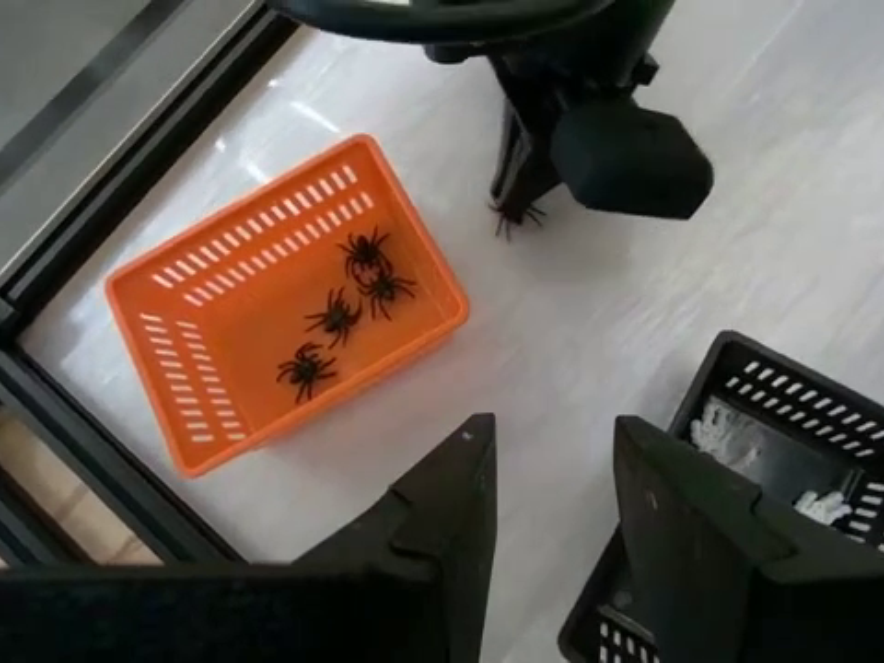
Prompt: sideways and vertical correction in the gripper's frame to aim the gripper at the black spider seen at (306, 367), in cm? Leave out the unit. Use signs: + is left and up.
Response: [11.9, -7.2]

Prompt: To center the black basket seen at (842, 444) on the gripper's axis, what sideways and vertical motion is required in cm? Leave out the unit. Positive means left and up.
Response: [-15.3, -9.0]

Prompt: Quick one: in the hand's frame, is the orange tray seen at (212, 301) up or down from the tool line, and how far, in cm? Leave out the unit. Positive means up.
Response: -4.0

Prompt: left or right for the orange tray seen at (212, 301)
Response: left

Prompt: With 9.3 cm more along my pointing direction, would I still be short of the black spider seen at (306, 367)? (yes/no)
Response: Yes.

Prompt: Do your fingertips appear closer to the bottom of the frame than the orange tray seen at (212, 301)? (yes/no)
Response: Yes.

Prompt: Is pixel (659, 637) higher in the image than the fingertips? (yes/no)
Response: No.

